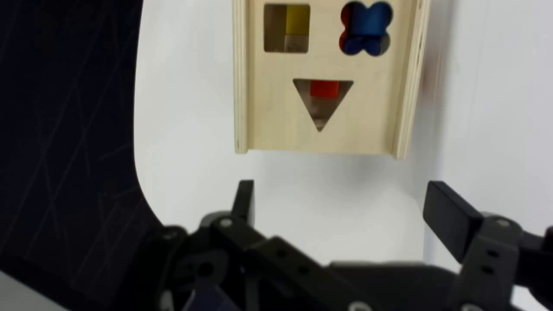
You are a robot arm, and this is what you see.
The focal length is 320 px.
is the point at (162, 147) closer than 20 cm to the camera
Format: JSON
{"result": false}
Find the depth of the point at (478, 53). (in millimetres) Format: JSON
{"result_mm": 335}
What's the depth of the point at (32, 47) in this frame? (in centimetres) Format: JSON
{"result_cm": 116.2}
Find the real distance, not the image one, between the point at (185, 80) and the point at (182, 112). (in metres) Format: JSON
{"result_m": 0.039}
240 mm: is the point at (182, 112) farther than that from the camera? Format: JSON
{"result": true}
